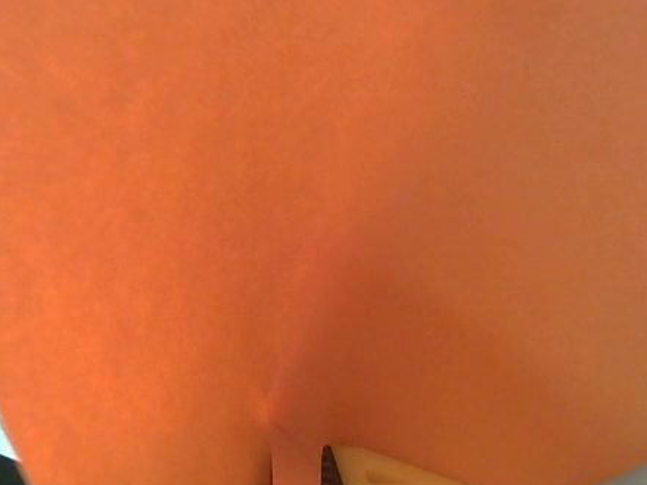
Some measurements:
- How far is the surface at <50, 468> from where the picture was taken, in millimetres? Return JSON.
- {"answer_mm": 51}
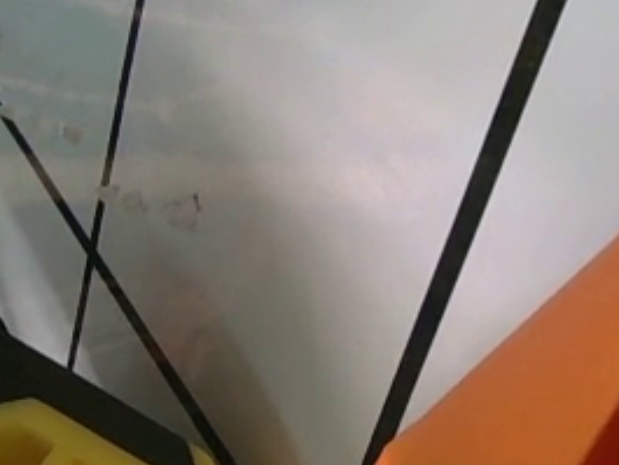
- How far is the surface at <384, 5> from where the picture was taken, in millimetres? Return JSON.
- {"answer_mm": 120}
